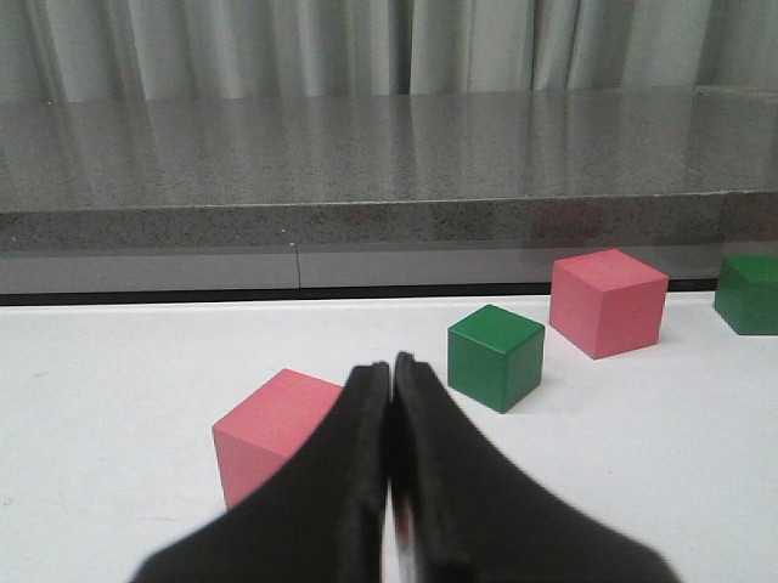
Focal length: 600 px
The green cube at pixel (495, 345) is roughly 7.1 cm across.
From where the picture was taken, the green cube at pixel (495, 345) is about 39.3 cm away.
